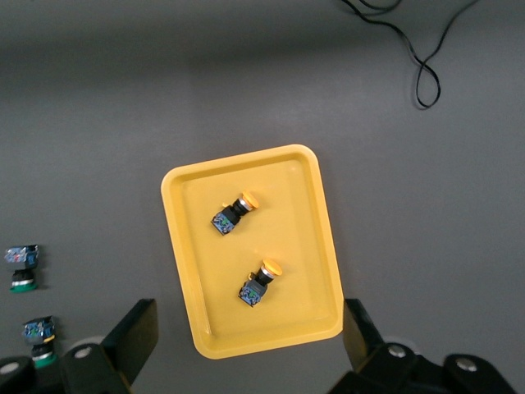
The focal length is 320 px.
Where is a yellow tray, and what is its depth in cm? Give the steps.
Pixel: (299, 309)
Edge pixels: (235, 156), (273, 348)
Size in pixels = sqrt((273 - 235)^2 + (348 - 156)^2) = 196 px
Physical size ≈ 33.3 cm
Distance = focal length * physical size / size in pixels = 320 * 33.3 / 196 = 54.4 cm
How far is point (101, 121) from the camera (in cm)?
55.8
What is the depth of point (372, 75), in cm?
54.9
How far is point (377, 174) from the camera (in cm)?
55.6
